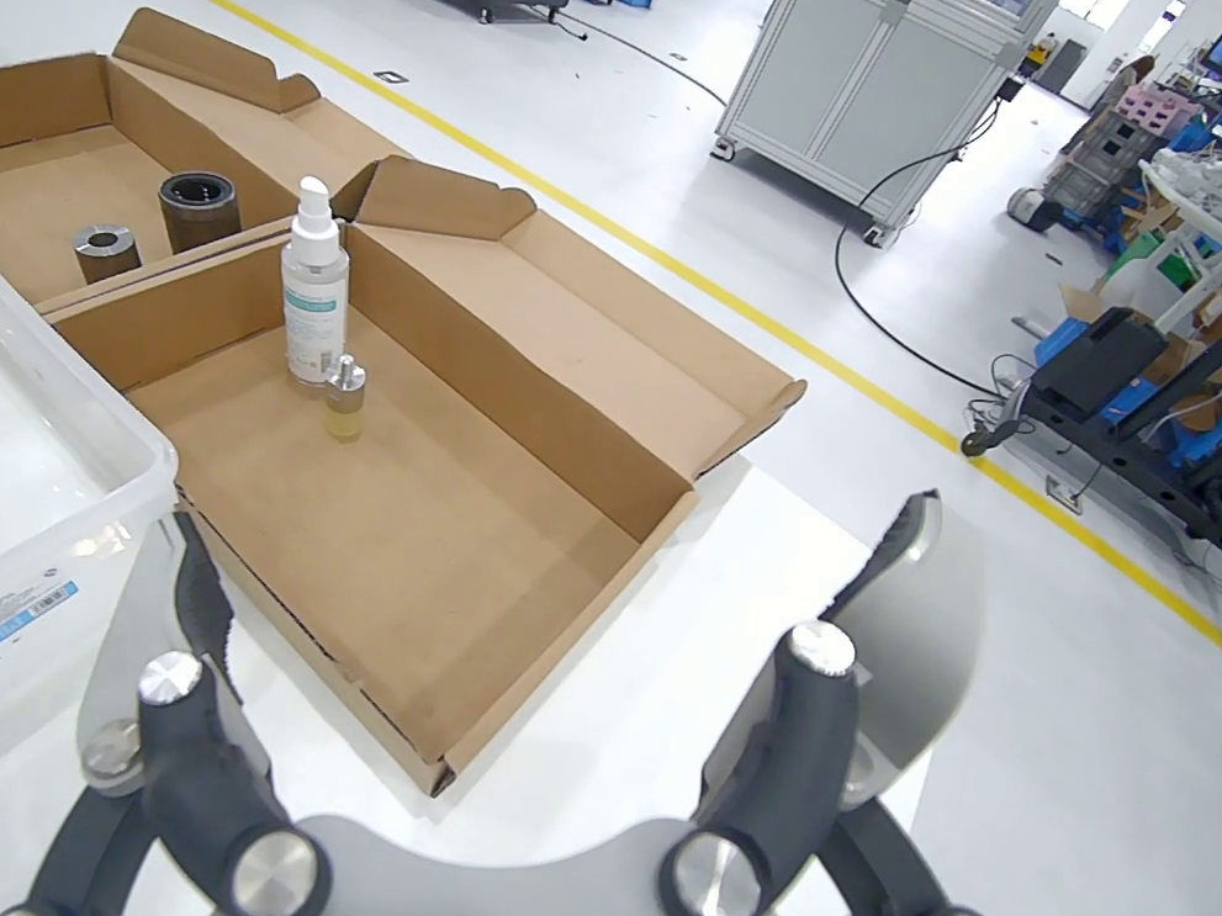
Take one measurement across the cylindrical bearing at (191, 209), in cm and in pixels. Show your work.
Actual span ≈ 5.1 cm
Opposite edges: (164, 216), (236, 198)
Span in pixels = sqrt((236 - 164)^2 + (216 - 198)^2) = 74 px
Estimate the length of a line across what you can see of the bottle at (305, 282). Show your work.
Actual span ≈ 3.9 cm
Opposite edges: (282, 282), (347, 282)
Span in pixels = 347 - 282 = 65 px
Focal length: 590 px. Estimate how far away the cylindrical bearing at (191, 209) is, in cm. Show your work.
Depth = focal length * actual span / span in pixels = 590 * 5.1 / 74 = 40.7 cm
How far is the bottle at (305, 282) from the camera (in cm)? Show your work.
Depth = focal length * actual span / span in pixels = 590 * 3.9 / 65 = 35.4 cm
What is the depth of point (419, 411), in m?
0.43
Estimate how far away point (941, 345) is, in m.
2.10
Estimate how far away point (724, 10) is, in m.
5.26
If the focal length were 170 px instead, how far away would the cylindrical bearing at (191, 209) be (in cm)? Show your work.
Depth = focal length * actual span / span in pixels = 170 * 5.1 / 74 = 11.7 cm
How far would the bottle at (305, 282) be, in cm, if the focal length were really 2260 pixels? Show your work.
Depth = focal length * actual span / span in pixels = 2260 * 3.9 / 65 = 135.6 cm
